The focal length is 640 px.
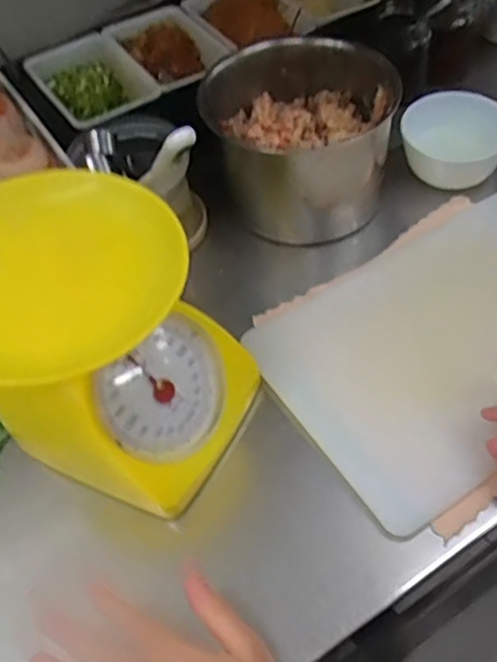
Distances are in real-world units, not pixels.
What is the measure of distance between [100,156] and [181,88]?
15.9 centimetres

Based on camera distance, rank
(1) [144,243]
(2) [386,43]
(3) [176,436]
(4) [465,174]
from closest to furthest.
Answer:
(1) [144,243] < (3) [176,436] < (4) [465,174] < (2) [386,43]

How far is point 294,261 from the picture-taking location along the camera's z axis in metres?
0.647

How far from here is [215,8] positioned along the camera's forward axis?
0.735m

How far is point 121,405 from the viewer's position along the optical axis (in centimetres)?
44.4

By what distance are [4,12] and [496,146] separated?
0.499 m

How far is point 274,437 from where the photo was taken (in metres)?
0.589

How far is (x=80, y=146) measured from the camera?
538 mm

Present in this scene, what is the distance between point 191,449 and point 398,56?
1.628 feet

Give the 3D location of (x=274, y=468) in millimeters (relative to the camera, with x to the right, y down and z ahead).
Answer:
(26, 131, 597)

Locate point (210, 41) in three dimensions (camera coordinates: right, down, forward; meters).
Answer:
(-0.036, -0.302, 0.710)

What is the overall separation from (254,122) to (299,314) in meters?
0.176

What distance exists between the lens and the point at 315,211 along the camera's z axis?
1.989ft

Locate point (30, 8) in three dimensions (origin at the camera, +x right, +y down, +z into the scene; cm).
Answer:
(-21.3, -31.8, 69.6)

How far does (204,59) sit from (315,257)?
0.258 metres

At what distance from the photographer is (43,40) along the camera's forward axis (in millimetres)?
722

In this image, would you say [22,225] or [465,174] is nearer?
[22,225]

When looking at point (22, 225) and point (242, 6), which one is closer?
point (22, 225)

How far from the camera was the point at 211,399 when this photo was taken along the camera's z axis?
48.8 centimetres

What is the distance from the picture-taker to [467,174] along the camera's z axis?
615 millimetres

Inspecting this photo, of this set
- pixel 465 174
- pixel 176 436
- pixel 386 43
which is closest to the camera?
pixel 176 436

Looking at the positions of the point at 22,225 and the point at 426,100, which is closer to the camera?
the point at 22,225

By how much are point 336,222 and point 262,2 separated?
0.290 metres
